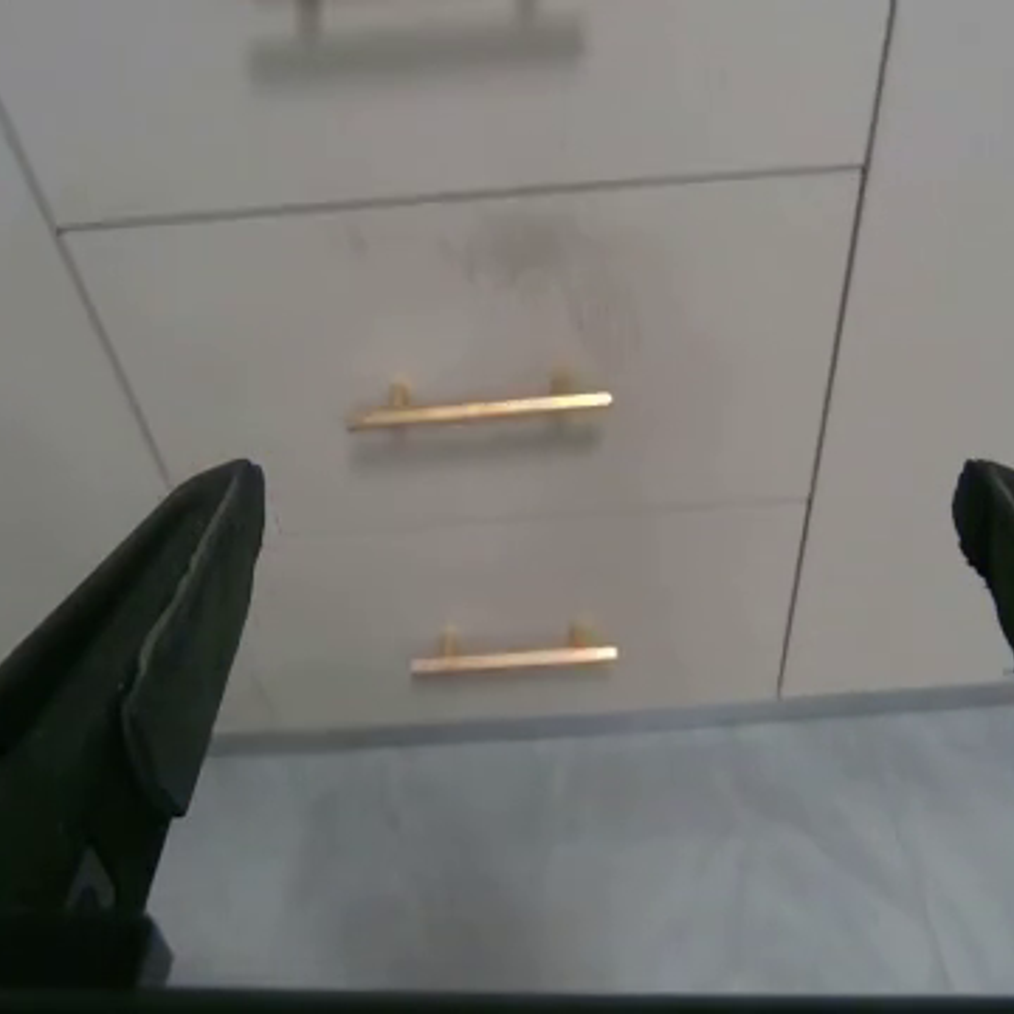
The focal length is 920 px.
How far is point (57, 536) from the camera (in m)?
0.602
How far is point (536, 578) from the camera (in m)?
0.655
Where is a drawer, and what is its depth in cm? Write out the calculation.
Location: (192, 108)
Edge pixels: (9, 112), (868, 112)
Apparent span = 868 - 9 = 859 px
True span ≈ 39.2 cm
Depth = focal length · true span / apparent span = 920 · 39.2 / 859 = 42.0 cm
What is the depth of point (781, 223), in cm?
47.1
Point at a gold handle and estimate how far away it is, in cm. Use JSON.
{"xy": [581, 652], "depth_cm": 68.1}
